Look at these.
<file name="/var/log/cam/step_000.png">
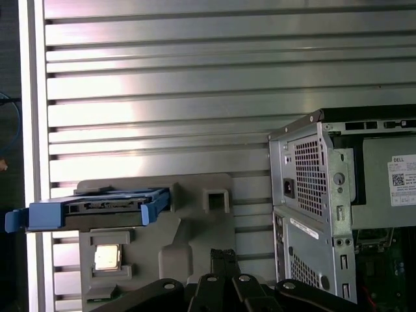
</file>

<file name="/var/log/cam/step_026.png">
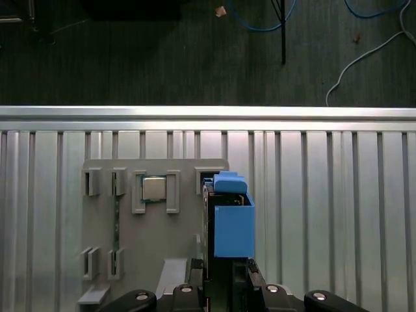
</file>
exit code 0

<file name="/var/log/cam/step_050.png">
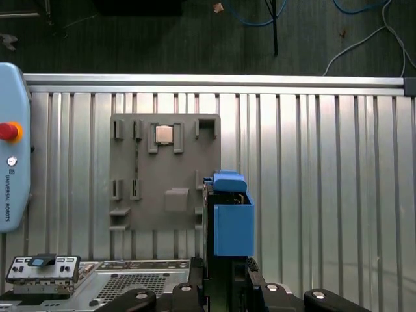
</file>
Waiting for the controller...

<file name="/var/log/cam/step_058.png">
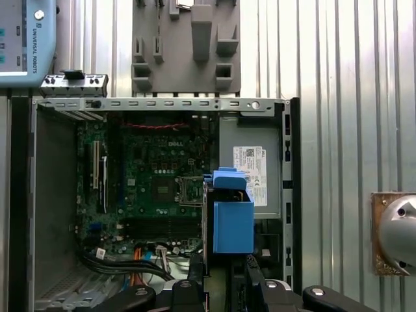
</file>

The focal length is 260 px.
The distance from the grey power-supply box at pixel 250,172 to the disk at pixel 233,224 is 21 centimeters.
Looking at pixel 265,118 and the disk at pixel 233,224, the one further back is pixel 265,118.
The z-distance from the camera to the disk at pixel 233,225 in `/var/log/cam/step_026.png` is 12 centimeters.
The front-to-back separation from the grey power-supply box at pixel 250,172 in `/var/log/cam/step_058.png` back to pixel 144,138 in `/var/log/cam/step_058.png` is 14 centimeters.
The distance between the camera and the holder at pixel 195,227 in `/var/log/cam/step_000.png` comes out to 36 centimeters.
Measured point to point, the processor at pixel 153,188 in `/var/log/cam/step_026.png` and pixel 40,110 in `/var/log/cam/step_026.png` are 20 centimeters apart.
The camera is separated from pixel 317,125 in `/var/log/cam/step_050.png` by 51 centimeters.
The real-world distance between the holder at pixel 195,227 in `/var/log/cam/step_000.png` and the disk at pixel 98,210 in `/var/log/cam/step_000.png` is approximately 17 centimeters.
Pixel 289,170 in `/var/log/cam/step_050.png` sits 50 centimeters from the camera.
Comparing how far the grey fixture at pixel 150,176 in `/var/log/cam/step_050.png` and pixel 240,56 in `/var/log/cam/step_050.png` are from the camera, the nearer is the grey fixture at pixel 150,176 in `/var/log/cam/step_050.png`.
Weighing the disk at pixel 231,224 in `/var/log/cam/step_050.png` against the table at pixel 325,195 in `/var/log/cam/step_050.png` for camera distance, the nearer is the disk.
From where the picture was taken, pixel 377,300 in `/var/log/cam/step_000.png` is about 35 centimeters away.
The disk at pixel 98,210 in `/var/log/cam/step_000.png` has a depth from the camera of 21 centimeters.
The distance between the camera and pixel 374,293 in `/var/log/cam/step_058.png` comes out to 49 centimeters.
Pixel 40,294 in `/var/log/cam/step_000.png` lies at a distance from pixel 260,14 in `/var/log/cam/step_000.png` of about 51 centimeters.
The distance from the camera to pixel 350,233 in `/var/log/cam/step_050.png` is 50 centimeters.
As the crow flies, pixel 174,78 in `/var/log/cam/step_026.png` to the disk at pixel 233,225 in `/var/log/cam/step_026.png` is 117 centimeters.
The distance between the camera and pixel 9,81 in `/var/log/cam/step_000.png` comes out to 119 centimeters.
